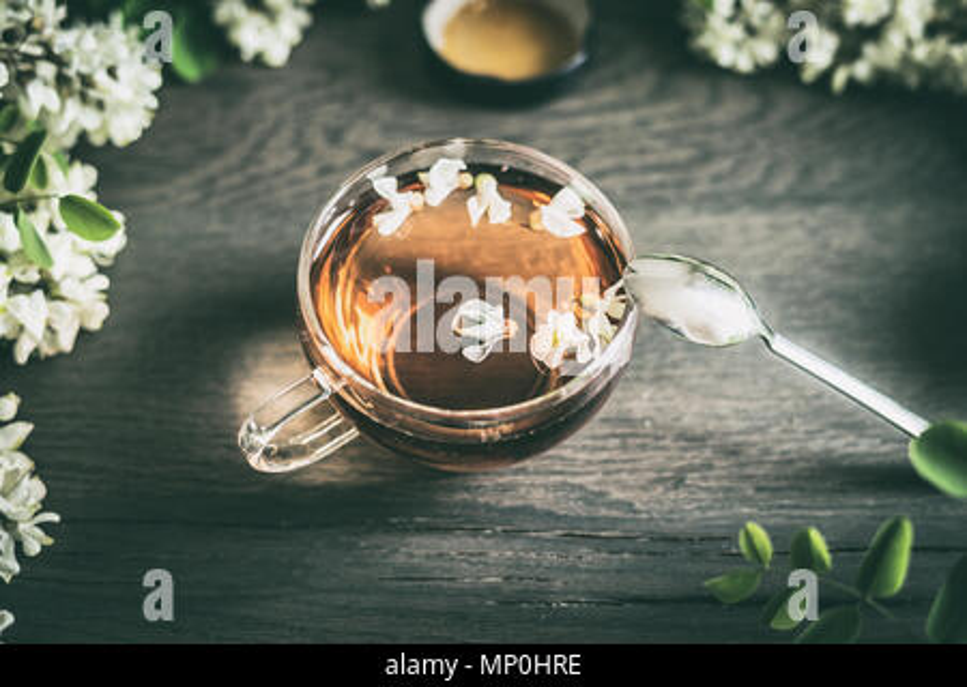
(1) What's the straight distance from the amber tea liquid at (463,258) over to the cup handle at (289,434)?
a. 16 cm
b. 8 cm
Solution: b
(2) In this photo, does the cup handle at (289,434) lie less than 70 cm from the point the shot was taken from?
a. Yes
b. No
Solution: a
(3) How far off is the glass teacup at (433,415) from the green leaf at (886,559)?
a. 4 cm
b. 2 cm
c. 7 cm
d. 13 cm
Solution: d
